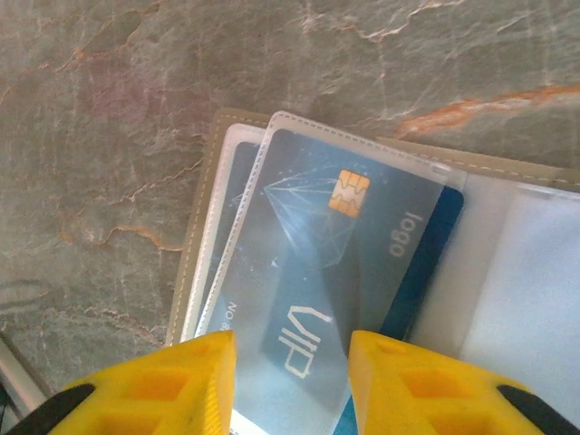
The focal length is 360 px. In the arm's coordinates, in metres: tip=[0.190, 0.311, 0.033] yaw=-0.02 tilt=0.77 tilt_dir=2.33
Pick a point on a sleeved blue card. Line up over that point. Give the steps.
Sleeved blue card: at (292, 385)
Spot straight below the gripper: (310, 340)
Error right in the picture ≈ -0.007 m
Error up in the picture ≈ -0.014 m
Picture right, in the arm's axes = (cos(yaw), sin(yaw)) = (cos(-0.02), sin(-0.02)) = (1.000, -0.020)
Picture up, in the arm's axes = (-sin(yaw), cos(yaw)) = (0.020, 1.000)
Move = error right × picture right + error up × picture up = -0.007 × (1.000, -0.020) + (-0.014) × (0.020, 1.000) = (-0.007, -0.014) m
Target = tip + move = (0.190, 0.311) + (-0.007, -0.014) = (0.183, 0.297) m
Length of the move = √((-0.007)² + (-0.014)²) = 0.016 m
Lined up before moving (within 0.02 m)? 0.016 < 0.02, so yes
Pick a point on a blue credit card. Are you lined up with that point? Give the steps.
Blue credit card: at (362, 246)
Spot straight below the gripper: (310, 340)
Error right in the picture ≈ 0.015 m
Error up in the picture ≈ 0.027 m
Picture right, in the arm's axes = (cos(yaw), sin(yaw)) = (cos(-0.02), sin(-0.02)) = (1.000, -0.020)
Picture up, in the arm's axes = (-sin(yaw), cos(yaw)) = (0.020, 1.000)
Move = error right × picture right + error up × picture up = 0.015 × (1.000, -0.020) + 0.027 × (0.020, 1.000) = (0.016, 0.027) m
Target = tip + move = (0.190, 0.311) + (0.016, 0.027) = (0.206, 0.338) m
Length of the move = √(0.016² + 0.027²) = 0.031 m
Lined up (within 0.02 m)? 0.031 ≥ 0.02, so no
